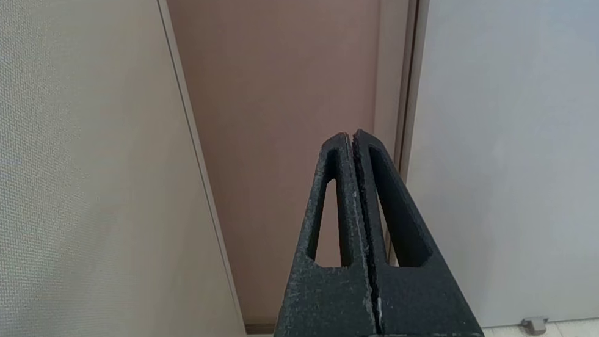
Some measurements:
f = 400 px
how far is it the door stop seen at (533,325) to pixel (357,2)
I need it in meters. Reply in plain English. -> The estimated distance from pixel (357,2) to the door stop seen at (533,325) is 0.746 m.
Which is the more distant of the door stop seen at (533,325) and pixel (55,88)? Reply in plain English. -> From the camera's viewpoint, the farther of the door stop seen at (533,325) and pixel (55,88) is the door stop seen at (533,325).
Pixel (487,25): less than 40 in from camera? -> yes
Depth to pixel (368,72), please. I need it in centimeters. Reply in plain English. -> Measured from the camera, pixel (368,72) is 54.5 cm away.
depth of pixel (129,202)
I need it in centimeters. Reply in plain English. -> Looking through the camera, pixel (129,202) is about 31.9 cm away.
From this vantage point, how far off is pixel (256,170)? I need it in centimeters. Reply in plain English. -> Seen from the camera, pixel (256,170) lies at a depth of 64.5 cm.
